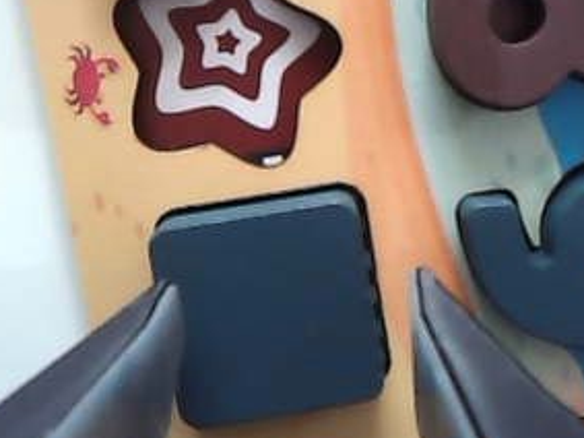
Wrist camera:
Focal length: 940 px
depth reading for the spot at 281,158: 14.9cm.
depth reading for the spot at 217,65: 14.7cm.
the spot at 498,381 camera depth: 9.7cm.
distance between the spot at 281,158 and the spot at 560,94: 4.5cm.
range to the spot at 560,94: 14.2cm.
